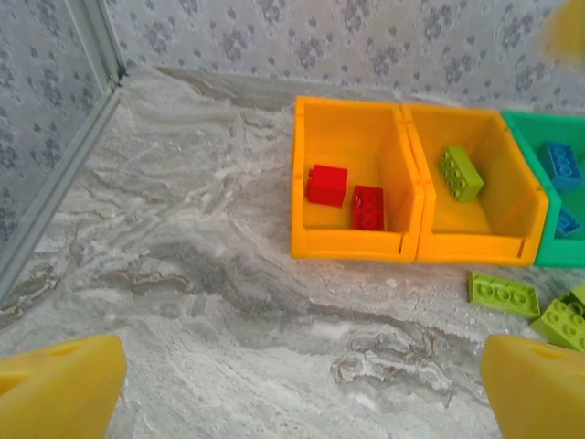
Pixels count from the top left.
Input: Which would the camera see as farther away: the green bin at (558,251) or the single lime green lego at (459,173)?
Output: The single lime green lego is further away.
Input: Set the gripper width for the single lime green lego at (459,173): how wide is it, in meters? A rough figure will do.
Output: Around 0.04m, I'd say.
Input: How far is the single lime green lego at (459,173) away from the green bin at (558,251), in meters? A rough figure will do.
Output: It's about 0.13m.
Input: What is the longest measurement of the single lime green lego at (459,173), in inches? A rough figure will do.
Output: It's about 3in long.
